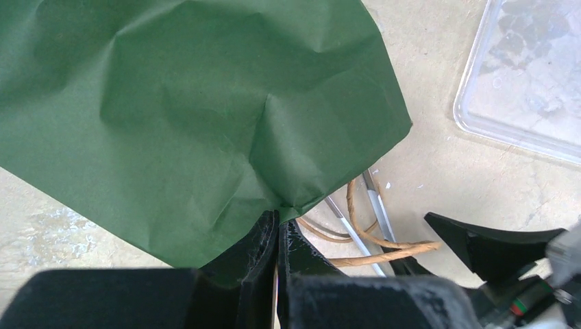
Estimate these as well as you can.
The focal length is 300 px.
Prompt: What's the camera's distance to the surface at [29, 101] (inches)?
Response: 6.0

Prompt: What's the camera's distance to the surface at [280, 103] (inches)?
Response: 6.2

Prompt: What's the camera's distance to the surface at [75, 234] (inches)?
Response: 11.0

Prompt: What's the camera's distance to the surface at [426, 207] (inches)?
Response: 12.8

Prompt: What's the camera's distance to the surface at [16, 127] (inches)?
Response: 6.1

